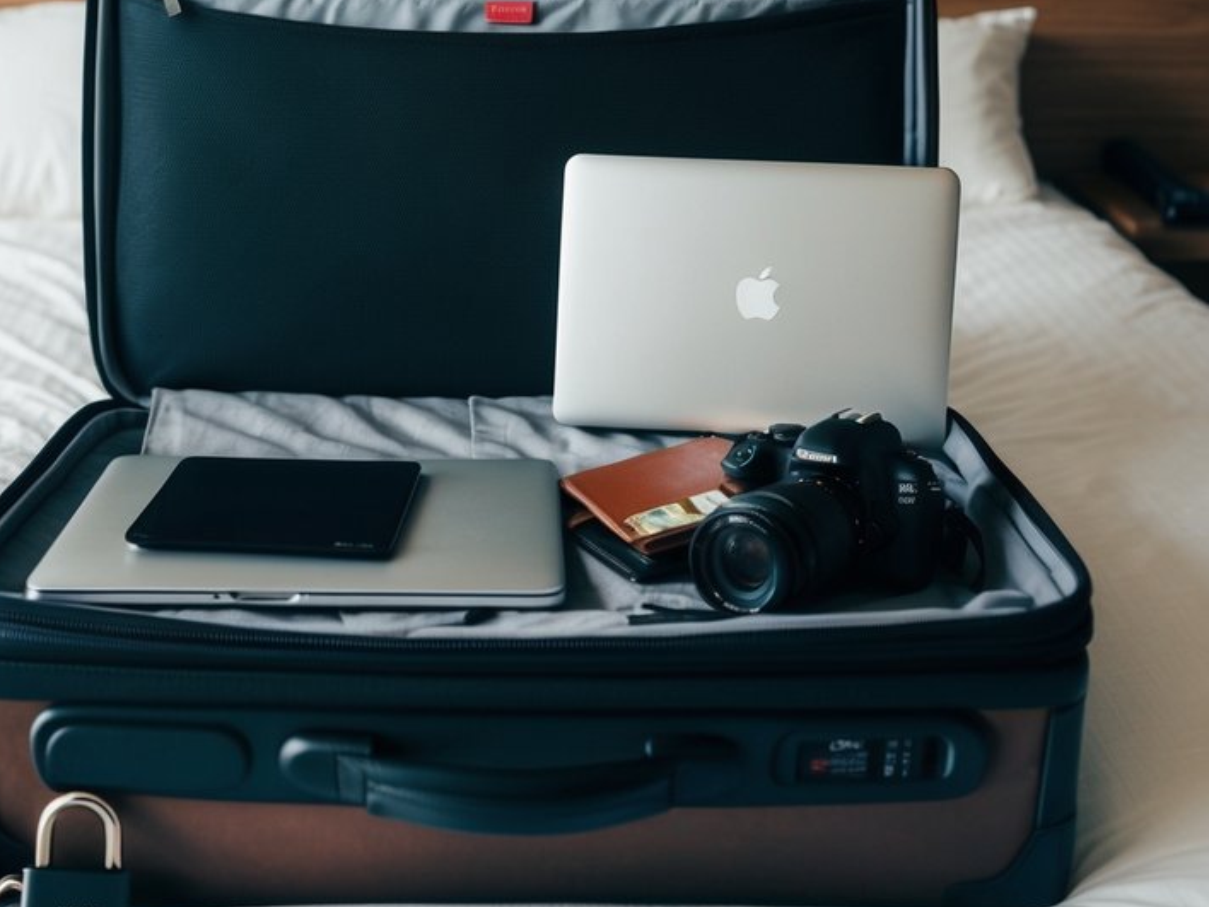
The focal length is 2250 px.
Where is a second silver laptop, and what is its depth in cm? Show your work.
Position in the image: (755, 292)
Edges: (560, 298), (950, 292)
Span in pixels = √((950 - 560)² + (298 - 292)²) = 390 px
Physical span ≈ 26.7 cm
Depth = focal length · physical span / span in pixels = 2250 · 26.7 / 390 = 154.0 cm
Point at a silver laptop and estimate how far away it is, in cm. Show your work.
Position in the image: (426, 567)
Edges: (43, 559), (557, 542)
Span in pixels = √((557 - 43)² + (559 - 542)²) = 514 px
Physical span ≈ 31.1 cm
Depth = focal length · physical span / span in pixels = 2250 · 31.1 / 514 = 136.1 cm
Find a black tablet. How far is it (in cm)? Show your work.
Position in the image: (280, 506)
Edges: (134, 520), (410, 503)
Span in pixels = √((410 - 134)² + (520 - 503)²) = 277 px
Physical span ≈ 17.3 cm
Depth = focal length · physical span / span in pixels = 2250 · 17.3 / 277 = 140.5 cm
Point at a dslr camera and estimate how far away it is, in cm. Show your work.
Position in the image: (820, 516)
Edges: (689, 554), (938, 484)
Span in pixels = √((938 - 689)² + (554 - 484)²) = 259 px
Physical span ≈ 15.6 cm
Depth = focal length · physical span / span in pixels = 2250 · 15.6 / 259 = 135.5 cm
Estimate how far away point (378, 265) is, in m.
1.660
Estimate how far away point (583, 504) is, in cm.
146.4
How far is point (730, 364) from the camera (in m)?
1.550
